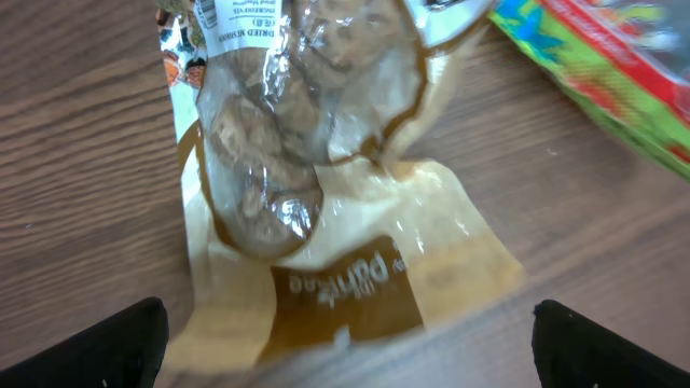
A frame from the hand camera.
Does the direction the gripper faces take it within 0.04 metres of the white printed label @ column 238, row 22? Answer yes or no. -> no
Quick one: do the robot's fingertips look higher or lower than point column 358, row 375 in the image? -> higher
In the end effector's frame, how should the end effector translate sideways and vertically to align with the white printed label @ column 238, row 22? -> left: 0.041 metres, up: 0.073 metres
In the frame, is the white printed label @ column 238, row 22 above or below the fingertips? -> above
